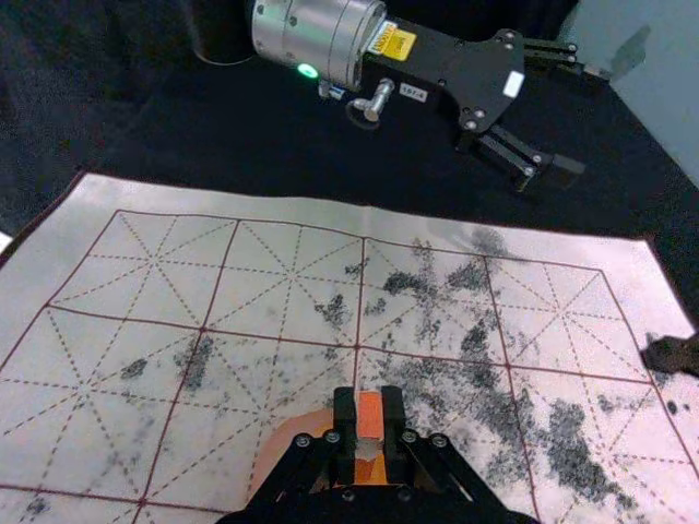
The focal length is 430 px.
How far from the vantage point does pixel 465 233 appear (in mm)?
362

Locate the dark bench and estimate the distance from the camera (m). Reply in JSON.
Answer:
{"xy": [273, 164], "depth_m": 0.398}

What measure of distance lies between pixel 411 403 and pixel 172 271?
18.5 centimetres

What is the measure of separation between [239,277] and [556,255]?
255 millimetres

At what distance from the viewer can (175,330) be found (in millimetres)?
271

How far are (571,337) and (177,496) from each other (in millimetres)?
264

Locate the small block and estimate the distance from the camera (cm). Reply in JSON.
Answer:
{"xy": [370, 415], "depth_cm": 15.4}

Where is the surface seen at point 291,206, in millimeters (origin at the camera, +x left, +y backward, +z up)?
(46, -359, 46)

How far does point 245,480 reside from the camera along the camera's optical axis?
0.711 feet

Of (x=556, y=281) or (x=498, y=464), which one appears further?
(x=556, y=281)

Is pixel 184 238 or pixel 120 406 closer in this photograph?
pixel 120 406

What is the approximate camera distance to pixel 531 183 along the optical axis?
24.8cm

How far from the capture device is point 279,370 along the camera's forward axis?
259 millimetres

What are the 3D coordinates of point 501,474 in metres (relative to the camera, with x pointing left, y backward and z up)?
(-0.084, -0.232, -0.115)

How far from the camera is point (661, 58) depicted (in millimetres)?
530

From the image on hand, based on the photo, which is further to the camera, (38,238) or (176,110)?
(176,110)

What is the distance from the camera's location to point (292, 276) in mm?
309

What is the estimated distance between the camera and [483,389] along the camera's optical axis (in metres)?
0.266

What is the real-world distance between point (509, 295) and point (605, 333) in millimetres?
71
